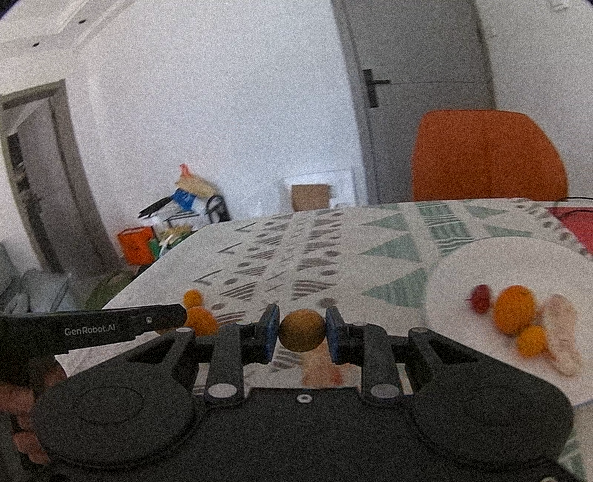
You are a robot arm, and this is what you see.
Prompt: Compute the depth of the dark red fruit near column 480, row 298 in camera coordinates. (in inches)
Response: 8 inches

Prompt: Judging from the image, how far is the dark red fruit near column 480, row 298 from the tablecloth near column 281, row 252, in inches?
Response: 11 inches

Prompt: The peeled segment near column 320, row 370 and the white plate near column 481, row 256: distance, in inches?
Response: 8 inches

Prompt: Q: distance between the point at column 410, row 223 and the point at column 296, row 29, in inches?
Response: 62 inches

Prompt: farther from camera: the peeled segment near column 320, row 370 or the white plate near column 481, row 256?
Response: the white plate

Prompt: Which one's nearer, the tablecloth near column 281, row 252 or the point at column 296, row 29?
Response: the tablecloth near column 281, row 252

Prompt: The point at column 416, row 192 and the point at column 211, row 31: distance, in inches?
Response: 69 inches

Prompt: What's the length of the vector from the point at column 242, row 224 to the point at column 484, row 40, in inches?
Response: 68 inches

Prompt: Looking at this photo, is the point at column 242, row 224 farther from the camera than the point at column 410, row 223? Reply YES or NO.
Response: YES

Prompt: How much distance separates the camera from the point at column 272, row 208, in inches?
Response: 66 inches

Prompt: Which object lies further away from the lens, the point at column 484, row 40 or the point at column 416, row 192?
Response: the point at column 484, row 40

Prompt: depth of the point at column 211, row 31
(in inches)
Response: 54 inches

